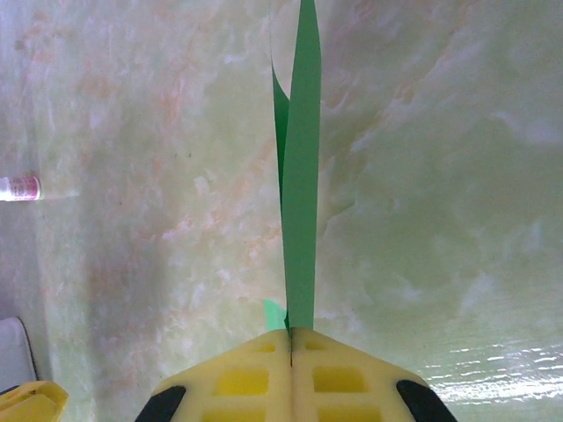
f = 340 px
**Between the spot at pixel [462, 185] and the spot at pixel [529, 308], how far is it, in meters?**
It's about 0.058 m.

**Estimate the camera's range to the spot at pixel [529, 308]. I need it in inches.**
It's 5.6 in away.

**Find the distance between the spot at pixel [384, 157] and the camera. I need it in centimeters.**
Its depth is about 17.1 cm.

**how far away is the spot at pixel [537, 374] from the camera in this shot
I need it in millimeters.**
It's roughly 141 mm from the lens.

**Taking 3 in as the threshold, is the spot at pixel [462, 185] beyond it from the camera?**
yes

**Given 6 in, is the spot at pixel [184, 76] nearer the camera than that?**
no

